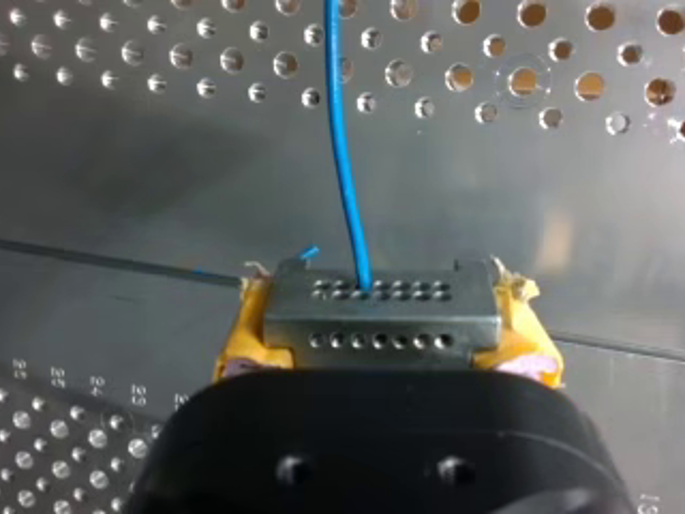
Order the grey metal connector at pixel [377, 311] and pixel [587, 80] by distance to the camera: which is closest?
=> grey metal connector at pixel [377, 311]
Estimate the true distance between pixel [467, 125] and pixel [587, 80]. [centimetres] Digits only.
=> 3.9
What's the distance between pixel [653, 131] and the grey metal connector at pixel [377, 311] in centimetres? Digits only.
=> 12.3
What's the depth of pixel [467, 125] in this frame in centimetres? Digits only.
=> 20.9
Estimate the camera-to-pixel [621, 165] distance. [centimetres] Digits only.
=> 19.5
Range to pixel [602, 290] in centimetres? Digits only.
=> 20.3
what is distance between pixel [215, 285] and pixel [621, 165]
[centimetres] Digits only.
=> 15.2
